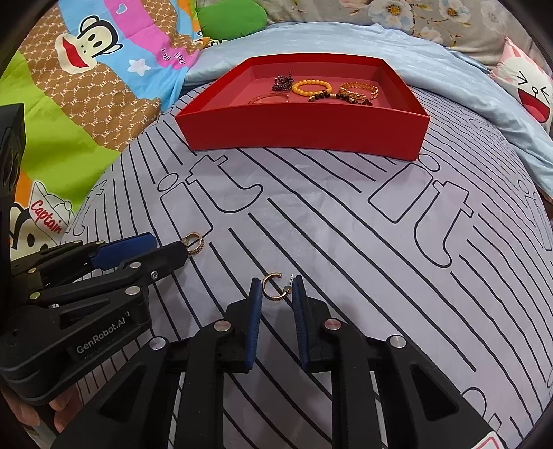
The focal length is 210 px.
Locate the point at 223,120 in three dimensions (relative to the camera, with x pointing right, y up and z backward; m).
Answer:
(-0.050, 0.104, -0.174)

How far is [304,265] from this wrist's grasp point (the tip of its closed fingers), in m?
0.023

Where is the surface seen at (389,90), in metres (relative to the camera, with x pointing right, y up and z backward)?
(0.159, 0.202, -0.225)

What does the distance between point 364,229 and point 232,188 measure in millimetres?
110

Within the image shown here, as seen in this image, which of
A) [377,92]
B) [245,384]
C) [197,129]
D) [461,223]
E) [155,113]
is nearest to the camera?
[245,384]

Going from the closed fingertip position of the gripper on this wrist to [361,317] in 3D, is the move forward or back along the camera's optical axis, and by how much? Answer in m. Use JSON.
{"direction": "back", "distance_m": 0.019}

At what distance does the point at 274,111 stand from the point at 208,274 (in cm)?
13.8

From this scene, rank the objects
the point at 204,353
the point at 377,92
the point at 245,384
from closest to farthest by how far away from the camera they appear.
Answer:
1. the point at 204,353
2. the point at 245,384
3. the point at 377,92

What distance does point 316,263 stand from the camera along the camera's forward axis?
5.22 inches

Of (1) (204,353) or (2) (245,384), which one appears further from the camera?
(2) (245,384)

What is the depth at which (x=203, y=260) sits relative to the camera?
145 millimetres

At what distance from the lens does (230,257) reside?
14.4 centimetres

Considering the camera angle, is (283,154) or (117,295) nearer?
(117,295)

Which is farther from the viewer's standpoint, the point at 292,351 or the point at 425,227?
the point at 425,227

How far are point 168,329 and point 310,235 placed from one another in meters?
0.117

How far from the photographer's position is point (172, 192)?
188 millimetres

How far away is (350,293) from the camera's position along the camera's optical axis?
0.119 metres

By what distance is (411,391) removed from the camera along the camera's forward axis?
0.138 feet

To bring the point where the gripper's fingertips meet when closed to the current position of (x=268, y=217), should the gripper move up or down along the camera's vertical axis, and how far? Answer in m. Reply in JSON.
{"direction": "up", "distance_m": 0.047}

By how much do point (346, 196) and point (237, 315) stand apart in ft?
0.377

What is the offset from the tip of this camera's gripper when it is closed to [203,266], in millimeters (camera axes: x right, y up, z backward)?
(-53, 13, -14)

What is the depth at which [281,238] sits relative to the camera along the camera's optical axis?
145 mm

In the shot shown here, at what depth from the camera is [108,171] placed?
0.809ft

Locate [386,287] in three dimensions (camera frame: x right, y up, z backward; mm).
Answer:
(67, -34, -116)

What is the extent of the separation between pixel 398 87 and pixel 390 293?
23.9 cm

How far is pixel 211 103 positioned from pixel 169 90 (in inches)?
9.32

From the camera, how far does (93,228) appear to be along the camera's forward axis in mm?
186
